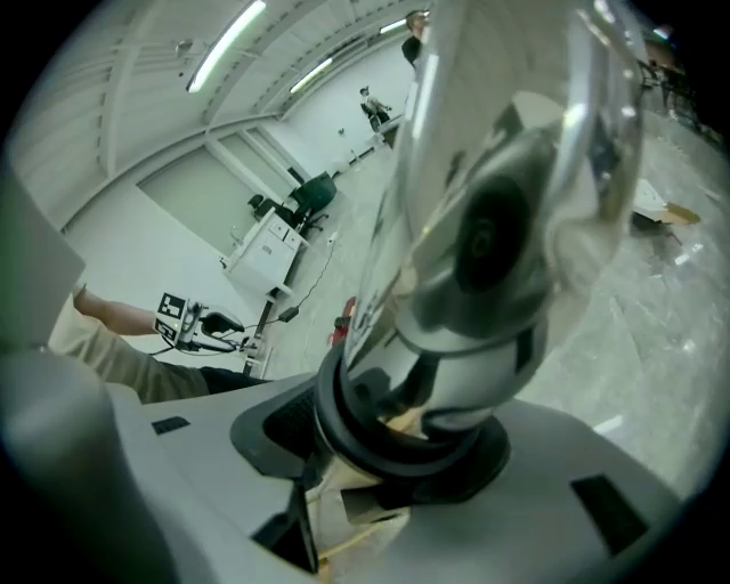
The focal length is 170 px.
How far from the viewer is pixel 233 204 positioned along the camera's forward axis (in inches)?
85.81

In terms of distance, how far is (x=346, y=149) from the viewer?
3.741m

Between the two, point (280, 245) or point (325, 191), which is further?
point (325, 191)

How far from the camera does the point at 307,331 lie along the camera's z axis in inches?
58.09

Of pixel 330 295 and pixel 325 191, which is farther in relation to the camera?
pixel 325 191

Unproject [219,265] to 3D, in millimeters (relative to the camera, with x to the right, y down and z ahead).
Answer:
(-1807, -321, 1741)

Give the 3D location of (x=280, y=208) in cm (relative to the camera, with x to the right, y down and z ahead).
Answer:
(-137.0, -131.4, 241.8)

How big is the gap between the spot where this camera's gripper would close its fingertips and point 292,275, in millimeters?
2493

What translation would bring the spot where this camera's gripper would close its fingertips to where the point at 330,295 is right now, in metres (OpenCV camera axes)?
(-0.324, -0.010, 1.437)

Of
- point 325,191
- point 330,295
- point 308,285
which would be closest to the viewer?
point 330,295

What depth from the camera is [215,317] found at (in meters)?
0.327

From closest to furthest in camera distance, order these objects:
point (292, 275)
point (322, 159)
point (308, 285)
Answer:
point (308, 285), point (292, 275), point (322, 159)

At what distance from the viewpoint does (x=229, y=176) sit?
2167mm

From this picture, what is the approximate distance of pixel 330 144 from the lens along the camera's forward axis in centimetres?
359.3

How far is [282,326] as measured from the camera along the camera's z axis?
1.781m

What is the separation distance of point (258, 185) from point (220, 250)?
4.524ft

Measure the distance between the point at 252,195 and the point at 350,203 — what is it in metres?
1.791

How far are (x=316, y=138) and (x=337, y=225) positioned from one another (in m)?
3.216

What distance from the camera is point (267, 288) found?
2016 mm

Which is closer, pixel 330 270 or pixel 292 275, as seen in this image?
pixel 330 270

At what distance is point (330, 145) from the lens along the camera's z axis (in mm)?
3620

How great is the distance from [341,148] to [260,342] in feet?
15.475

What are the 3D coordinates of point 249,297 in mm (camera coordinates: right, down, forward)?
(-1520, 76, 1992)

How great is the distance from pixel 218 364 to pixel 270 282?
3.629 ft

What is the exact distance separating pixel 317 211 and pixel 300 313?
2.422 m
